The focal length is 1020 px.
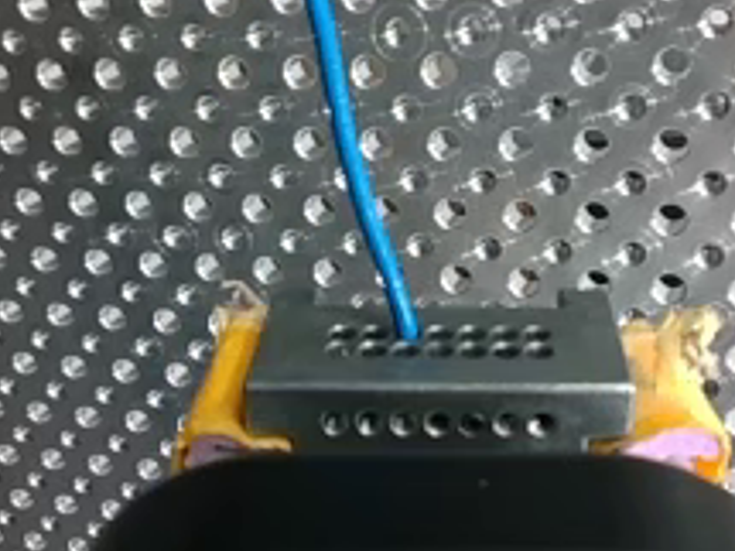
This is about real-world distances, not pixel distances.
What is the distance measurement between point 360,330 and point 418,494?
0.144 feet

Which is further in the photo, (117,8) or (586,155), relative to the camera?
(117,8)

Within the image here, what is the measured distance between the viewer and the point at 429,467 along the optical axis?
0.279 feet

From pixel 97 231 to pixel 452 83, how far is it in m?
0.129

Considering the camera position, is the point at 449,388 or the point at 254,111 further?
the point at 254,111

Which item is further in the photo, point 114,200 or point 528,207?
point 114,200

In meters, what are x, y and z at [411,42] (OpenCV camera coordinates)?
(0.012, -0.061, 0.270)

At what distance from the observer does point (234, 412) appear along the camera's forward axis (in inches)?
4.72

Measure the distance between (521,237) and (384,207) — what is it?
0.135 ft

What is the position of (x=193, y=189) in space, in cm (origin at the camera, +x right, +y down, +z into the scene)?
(-5.2, -2.6, 31.2)

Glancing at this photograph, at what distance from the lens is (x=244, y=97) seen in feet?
0.962

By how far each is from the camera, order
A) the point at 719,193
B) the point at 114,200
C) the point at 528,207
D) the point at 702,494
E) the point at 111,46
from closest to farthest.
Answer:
the point at 702,494 < the point at 719,193 < the point at 528,207 < the point at 111,46 < the point at 114,200

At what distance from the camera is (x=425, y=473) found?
8.4 cm

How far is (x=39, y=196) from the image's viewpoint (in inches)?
13.35

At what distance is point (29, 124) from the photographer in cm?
32.3

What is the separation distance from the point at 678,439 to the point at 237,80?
8.20 inches

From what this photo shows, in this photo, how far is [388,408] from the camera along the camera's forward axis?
115 mm

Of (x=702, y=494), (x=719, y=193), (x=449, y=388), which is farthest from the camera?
(x=719, y=193)

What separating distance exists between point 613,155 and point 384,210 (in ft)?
0.224

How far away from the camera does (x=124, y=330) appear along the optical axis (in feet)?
1.132

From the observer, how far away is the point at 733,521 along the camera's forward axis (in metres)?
0.080

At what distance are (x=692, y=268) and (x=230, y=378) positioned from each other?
0.582 ft

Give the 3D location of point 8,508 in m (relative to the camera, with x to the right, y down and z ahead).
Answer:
(-0.137, 0.089, 0.403)
